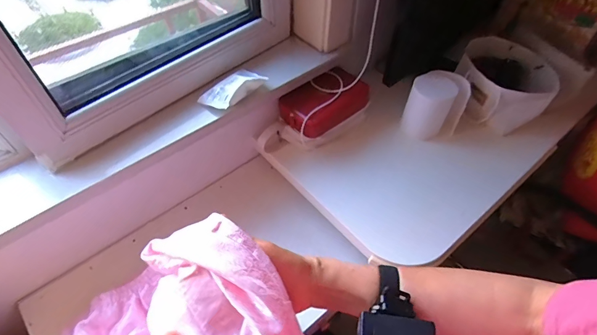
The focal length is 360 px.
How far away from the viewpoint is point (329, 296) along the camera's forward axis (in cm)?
37.9

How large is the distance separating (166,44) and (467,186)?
78.5 centimetres

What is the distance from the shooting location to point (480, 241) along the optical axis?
1189 mm

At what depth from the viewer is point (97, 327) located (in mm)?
621

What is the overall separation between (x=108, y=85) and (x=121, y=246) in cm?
33.0

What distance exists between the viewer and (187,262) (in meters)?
0.335

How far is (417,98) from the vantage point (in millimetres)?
802

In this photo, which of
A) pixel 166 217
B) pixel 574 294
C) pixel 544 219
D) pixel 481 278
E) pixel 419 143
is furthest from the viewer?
pixel 544 219

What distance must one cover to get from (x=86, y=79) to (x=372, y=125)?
613 mm

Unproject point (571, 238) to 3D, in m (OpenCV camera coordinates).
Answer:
(0.772, 0.200, 1.018)

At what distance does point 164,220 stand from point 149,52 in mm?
361

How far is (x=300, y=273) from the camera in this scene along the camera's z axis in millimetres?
363

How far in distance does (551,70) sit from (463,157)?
0.913 ft

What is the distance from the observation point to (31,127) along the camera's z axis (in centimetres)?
55.1

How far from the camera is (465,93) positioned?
790 millimetres

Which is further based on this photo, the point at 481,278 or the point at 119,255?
the point at 119,255

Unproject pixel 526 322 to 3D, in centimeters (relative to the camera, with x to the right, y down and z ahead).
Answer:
(21.4, 14.6, 33.5)

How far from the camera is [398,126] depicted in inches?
33.76

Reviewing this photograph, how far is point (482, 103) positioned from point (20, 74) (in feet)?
2.859

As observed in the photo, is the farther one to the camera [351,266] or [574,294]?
[351,266]

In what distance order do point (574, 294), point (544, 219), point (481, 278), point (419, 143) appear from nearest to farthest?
1. point (574, 294)
2. point (481, 278)
3. point (419, 143)
4. point (544, 219)

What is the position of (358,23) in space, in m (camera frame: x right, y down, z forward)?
(0.148, -0.356, 0.900)

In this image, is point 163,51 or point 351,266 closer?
point 351,266
